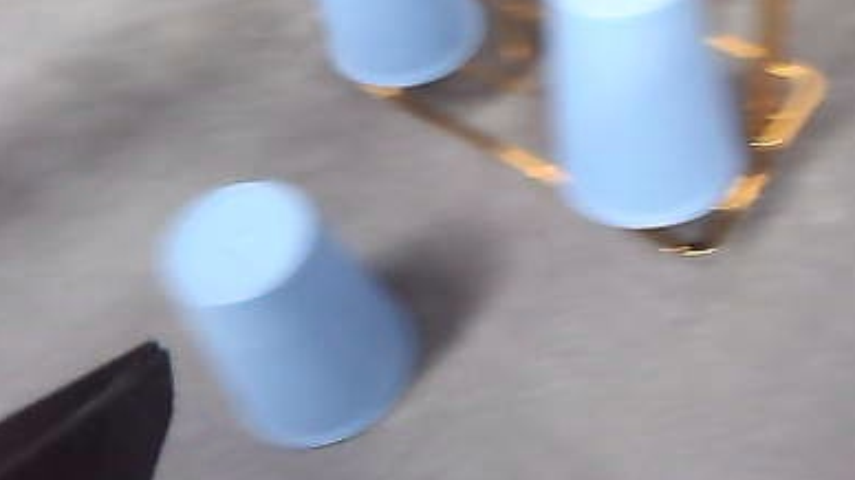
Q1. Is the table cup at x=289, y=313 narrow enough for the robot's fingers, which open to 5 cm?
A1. No

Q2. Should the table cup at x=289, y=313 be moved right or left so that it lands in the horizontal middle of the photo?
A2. right

